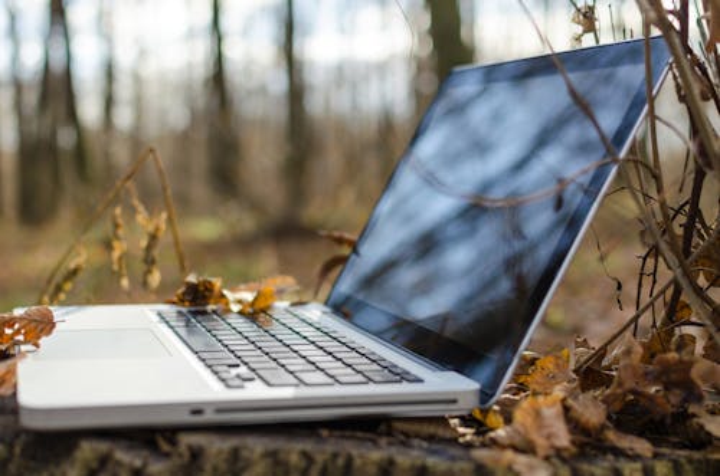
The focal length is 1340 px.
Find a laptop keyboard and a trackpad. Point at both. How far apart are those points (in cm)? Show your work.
Laptop keyboard: at (280, 350), depth ≈ 73.4 cm
Trackpad: at (101, 344), depth ≈ 74.4 cm
Offset across the image ≈ 10.0 cm
Depth offset = 74.4 − 73.4 = 1.0 cm
Straight-line distance = √(offset across the image² + depth offset²) = √(10.0² + 1.0²) = 10.0 cm
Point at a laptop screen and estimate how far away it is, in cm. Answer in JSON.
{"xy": [490, 206], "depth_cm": 74.7}
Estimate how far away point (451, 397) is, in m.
0.655
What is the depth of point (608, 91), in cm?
72.5
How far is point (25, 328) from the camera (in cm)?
77.0
